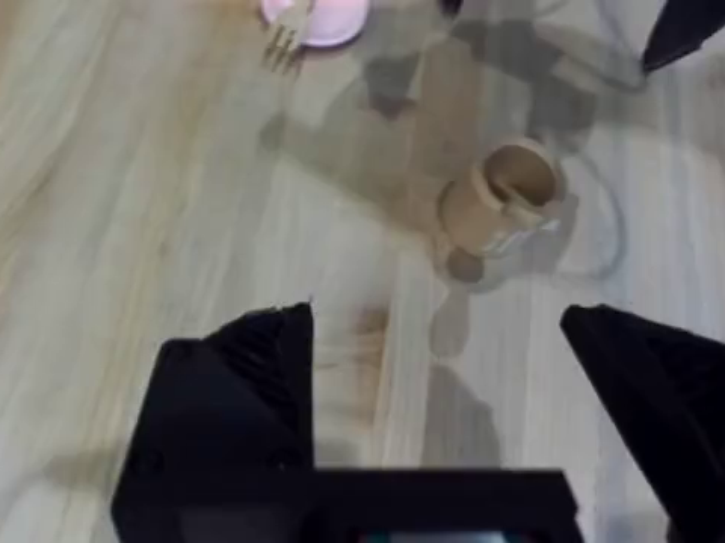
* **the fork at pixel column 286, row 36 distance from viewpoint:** 39.4 centimetres
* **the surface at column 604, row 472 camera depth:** 34.2 centimetres
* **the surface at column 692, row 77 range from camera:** 47.2 centimetres
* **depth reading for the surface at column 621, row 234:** 40.4 centimetres
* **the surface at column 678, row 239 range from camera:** 41.2 centimetres
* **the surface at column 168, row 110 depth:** 37.0 centimetres
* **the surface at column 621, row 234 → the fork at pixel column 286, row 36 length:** 27.6 centimetres
